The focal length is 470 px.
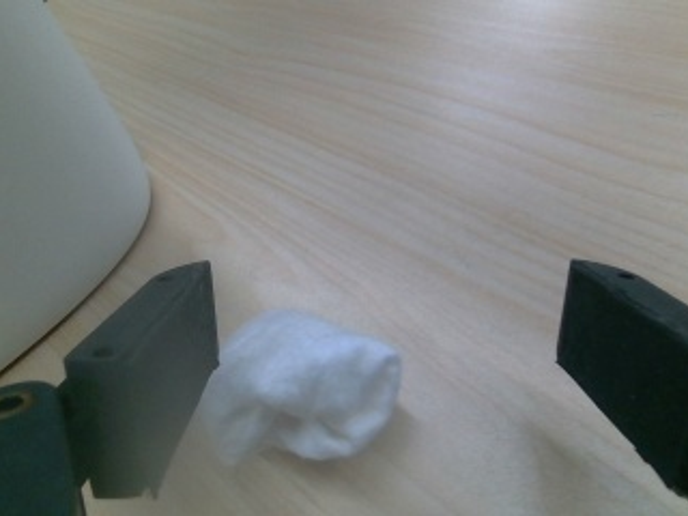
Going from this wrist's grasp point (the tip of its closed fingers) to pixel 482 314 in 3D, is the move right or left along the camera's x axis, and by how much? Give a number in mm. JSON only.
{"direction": "right", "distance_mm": 33}

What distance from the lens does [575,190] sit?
16.6 centimetres

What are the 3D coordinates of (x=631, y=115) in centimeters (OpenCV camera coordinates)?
(11.4, -5.7, 18.3)

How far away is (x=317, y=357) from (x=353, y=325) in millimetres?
39

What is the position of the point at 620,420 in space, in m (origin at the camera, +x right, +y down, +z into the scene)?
(0.049, 0.029, 0.081)

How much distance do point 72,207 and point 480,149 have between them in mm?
153

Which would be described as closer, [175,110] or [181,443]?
[181,443]

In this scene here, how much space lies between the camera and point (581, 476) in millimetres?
112

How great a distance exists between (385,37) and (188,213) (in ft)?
0.480

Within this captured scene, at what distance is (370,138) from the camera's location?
20.4cm

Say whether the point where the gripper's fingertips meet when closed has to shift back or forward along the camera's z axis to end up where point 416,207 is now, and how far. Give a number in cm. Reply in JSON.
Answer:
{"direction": "forward", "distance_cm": 6.3}

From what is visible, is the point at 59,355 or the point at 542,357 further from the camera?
the point at 59,355

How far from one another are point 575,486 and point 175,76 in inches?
10.85

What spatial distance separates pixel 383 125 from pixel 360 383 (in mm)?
131

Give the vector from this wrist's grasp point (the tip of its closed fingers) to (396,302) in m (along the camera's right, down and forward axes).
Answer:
(0.007, 0.008, 0.040)

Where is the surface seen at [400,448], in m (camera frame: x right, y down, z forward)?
(0.015, 0.051, 0.125)

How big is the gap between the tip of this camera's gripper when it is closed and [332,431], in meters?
0.038

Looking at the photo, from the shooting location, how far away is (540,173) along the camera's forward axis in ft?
0.570

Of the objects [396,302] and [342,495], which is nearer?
[342,495]

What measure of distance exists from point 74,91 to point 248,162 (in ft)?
0.243

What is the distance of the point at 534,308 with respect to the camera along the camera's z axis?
14.1cm

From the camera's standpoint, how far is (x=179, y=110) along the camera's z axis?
9.80 inches

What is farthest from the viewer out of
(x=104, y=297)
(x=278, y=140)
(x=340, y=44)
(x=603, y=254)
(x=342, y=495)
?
(x=340, y=44)

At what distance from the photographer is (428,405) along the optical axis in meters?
0.130

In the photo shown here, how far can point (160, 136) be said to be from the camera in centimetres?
23.7

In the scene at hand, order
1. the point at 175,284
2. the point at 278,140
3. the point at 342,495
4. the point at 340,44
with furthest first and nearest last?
the point at 340,44 > the point at 278,140 > the point at 342,495 > the point at 175,284

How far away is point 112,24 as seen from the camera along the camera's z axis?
1.110 feet
